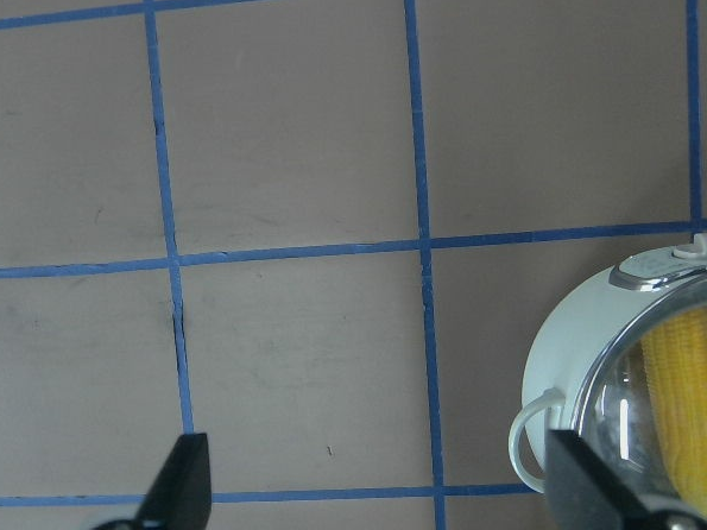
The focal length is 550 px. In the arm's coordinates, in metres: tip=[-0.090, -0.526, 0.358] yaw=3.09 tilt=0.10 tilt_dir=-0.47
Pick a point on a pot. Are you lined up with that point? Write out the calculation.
Pot: pixel (553, 365)
Spot straight below the gripper: (376, 282)
Gap right in the picture ~ 0.136 m
Gap up in the picture ~ -0.054 m
Picture right, in the arm's axes = (cos(yaw), sin(yaw)) = (cos(3.09), sin(3.09)) = (-0.999, 0.052)
Picture up, in the arm's axes = (-sin(yaw), cos(yaw)) = (-0.052, -0.999)
Move = gap right * picture right + gap up * picture up = 0.136 * (-0.999, 0.052) + (-0.054) * (-0.052, -0.999) = (-0.133, 0.061) m
Goal = tip + move = (-0.090, -0.526) + (-0.133, 0.061) = (-0.223, -0.465) m
Length of the move = sqrt((-0.133)**2 + 0.061**2) = 0.146 m
Lined up (within 0.02 m)? 0.146 >= 0.02, so no
